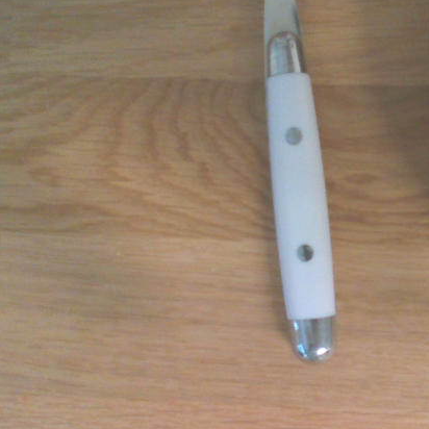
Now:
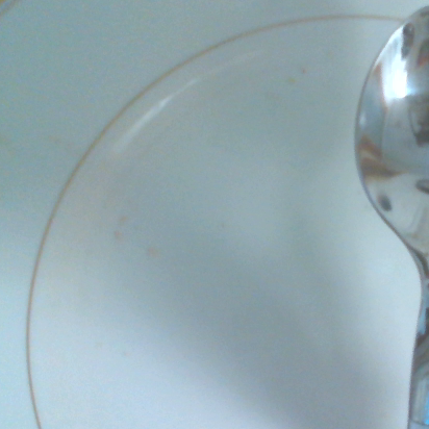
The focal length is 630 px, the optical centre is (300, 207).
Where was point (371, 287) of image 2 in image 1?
out of view
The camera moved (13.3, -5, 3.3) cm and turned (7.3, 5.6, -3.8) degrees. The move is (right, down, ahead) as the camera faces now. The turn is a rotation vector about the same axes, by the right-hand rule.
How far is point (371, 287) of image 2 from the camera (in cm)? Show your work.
In image 1: out of view, so can't triangulate
Depth by eye ≈ 16.9 cm
